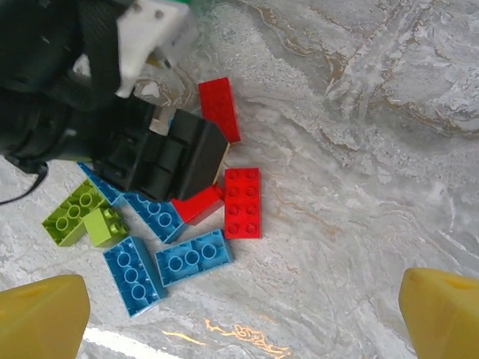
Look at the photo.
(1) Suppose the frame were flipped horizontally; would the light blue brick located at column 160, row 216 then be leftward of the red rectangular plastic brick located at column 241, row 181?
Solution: no
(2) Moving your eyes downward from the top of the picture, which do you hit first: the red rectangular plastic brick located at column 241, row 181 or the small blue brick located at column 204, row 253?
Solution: the red rectangular plastic brick
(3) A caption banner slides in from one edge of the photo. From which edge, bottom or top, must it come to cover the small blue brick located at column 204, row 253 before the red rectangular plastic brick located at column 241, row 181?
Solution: bottom
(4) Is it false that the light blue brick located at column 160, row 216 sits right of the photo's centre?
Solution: yes
